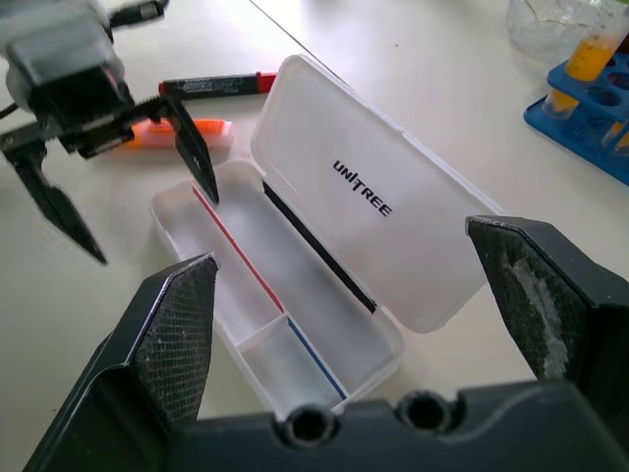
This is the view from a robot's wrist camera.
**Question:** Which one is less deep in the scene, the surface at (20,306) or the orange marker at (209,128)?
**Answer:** That would be the surface at (20,306).

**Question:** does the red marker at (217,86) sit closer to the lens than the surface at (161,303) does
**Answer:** no

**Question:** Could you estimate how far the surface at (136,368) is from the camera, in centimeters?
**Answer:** The camera is 6 cm from the surface at (136,368).

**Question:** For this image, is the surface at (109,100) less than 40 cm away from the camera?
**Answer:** yes

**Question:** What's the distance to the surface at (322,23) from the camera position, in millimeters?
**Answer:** I'd say 473 mm.

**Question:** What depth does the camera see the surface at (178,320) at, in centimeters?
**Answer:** Looks like 8 cm.

